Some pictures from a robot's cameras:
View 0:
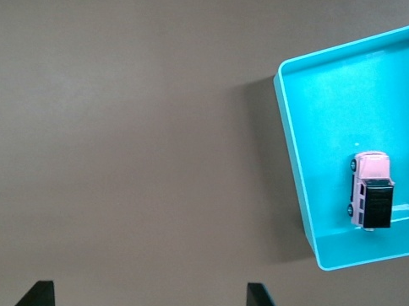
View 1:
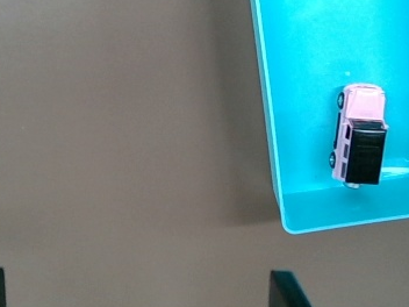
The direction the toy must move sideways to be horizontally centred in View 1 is left.
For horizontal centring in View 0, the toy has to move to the left.
